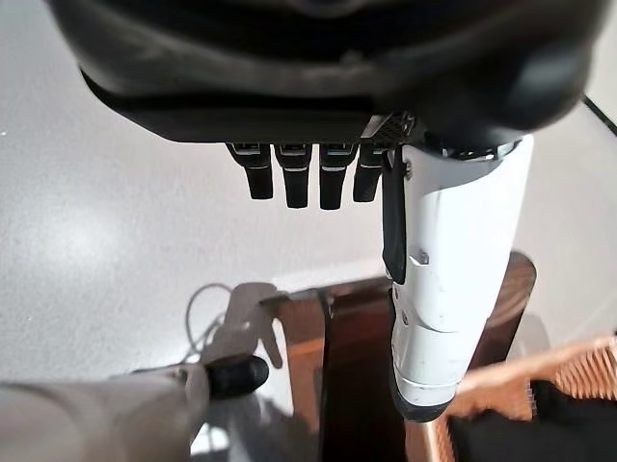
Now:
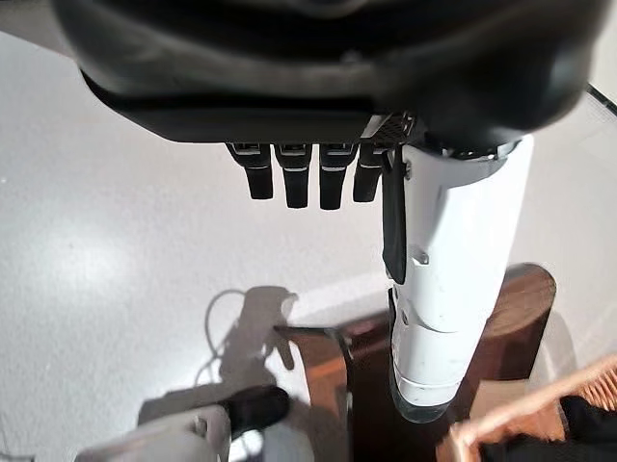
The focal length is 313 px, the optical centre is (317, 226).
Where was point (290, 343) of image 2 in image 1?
[274, 321]
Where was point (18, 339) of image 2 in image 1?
[3, 288]
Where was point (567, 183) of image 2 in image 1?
[562, 194]
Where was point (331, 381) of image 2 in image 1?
[311, 360]
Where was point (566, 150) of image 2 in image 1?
[564, 162]
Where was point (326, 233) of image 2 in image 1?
[320, 217]
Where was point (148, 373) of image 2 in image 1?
[130, 335]
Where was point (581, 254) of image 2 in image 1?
[569, 264]
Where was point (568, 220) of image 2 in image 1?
[559, 230]
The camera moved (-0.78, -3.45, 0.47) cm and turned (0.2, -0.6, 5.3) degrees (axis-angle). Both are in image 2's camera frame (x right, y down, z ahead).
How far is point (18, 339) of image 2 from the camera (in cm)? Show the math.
Same point in image 1: (3, 288)
Lens distortion: small
Without the rotation = (3, 288) rotated by (-0.2, 0.6, -5.3) degrees = (16, 317)
Disparity in y = 317 − 339 = -22 px
Pixels from centre = 317 − 226 = 91 px
Depth = (focal length × move down − pixels from centre × move ahead) ÷ disparity = (313 × (-3.45) − 91 × 0.47) ÷ (-22) = (-1079.85 − 42.77) ÷ (-22) = -1122.62 ÷ (-22) = 51.0 cm
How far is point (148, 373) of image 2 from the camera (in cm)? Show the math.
Same point in image 1: (130, 335)
Lens distortion: small
Without the rotation = (130, 335) rotated by (-0.2, 0.6, -5.3) degrees = (145, 352)
Disparity in y = 352 − 373 = -21 px
Pixels from centre = 352 − 226 = 126 px
Depth = (focal length × move down − pixels from centre × move ahead) ÷ disparity = (313 × (-3.45) − 126 × 0.47) ÷ (-21) = (-1079.85 − 59.22) ÷ (-21) = -1139.07 ÷ (-21) = 54.2 cm
